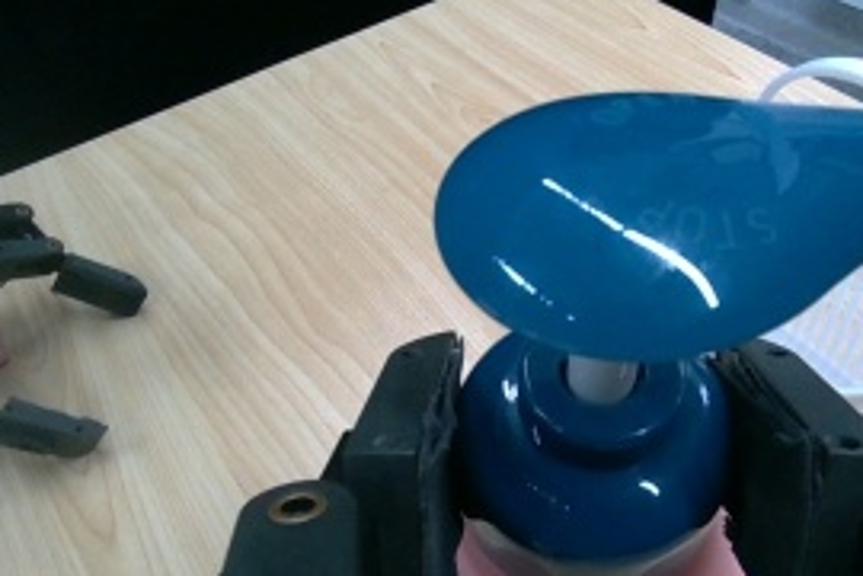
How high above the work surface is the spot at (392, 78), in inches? 0.0
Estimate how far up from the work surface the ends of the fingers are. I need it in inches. 7.1
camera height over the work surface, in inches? 10.8
